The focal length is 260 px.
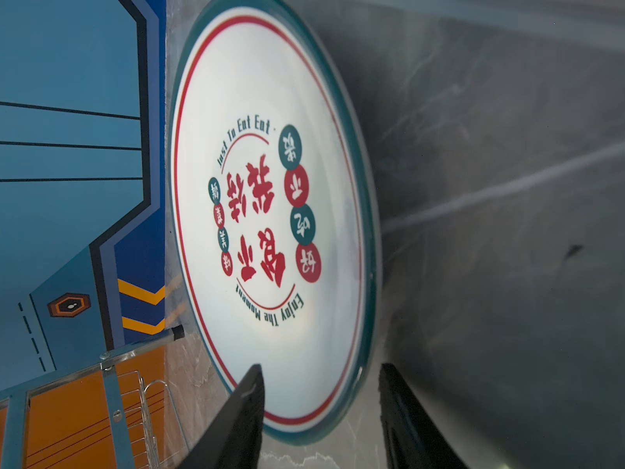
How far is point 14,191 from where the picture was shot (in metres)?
0.29

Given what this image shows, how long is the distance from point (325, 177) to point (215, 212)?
122mm

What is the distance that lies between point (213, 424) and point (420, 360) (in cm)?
6.7

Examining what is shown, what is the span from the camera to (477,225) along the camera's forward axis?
72 mm

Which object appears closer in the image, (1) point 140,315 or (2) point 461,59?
(2) point 461,59

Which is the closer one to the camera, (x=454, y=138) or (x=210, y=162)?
(x=454, y=138)

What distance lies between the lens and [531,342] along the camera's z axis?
66 mm

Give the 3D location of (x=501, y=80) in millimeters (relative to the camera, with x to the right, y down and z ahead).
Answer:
(47, -36, 63)

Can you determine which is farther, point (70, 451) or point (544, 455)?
point (70, 451)

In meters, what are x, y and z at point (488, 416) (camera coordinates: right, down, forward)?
(0.052, 0.050, 0.077)

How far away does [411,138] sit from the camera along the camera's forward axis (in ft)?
0.27

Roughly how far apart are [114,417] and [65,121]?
0.29 meters

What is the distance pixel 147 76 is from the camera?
29.3 cm

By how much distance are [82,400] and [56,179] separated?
16.88 inches

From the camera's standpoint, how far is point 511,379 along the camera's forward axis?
2.81 inches

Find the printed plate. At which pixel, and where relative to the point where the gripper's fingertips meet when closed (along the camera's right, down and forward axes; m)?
(264, 102), offset (-0.025, -0.107, 0.030)

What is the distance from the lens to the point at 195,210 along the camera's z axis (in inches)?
8.29

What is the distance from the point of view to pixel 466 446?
0.08 m
